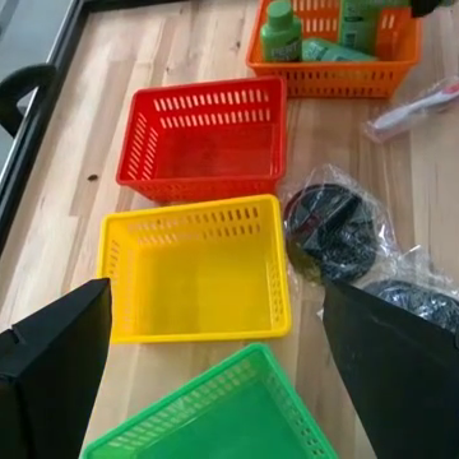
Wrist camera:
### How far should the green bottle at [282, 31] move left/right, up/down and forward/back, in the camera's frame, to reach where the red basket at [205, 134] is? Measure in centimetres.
6.5 to the left, then 7.6 down, then 7.3 forward

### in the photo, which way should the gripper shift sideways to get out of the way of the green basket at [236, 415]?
left

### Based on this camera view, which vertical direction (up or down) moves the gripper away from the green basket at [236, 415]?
up

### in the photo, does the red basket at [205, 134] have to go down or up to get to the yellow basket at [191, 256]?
down

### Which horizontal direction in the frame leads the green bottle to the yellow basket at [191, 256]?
left

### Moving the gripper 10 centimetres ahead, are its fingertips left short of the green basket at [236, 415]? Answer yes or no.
Yes

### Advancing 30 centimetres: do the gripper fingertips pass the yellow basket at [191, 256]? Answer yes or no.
Yes

